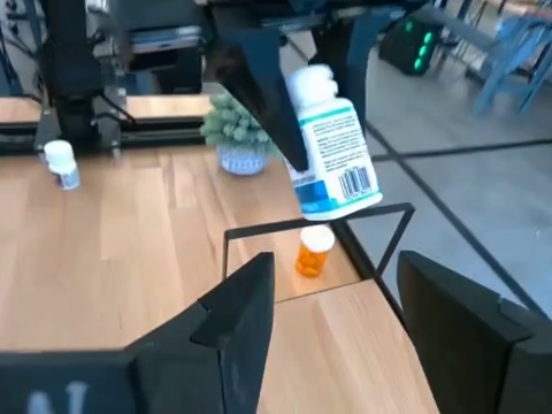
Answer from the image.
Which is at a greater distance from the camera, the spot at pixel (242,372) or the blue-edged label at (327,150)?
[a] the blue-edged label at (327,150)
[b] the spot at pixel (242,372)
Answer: a
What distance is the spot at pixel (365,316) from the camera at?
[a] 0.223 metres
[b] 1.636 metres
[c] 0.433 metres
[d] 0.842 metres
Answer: c
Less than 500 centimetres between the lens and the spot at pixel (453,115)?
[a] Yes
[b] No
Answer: a
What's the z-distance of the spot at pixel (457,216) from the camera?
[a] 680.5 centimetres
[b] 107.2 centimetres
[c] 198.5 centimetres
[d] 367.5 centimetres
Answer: c
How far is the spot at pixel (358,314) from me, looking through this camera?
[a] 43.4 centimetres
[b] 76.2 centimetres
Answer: a
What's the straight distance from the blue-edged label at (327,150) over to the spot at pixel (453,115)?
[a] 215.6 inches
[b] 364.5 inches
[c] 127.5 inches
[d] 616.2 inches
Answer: c
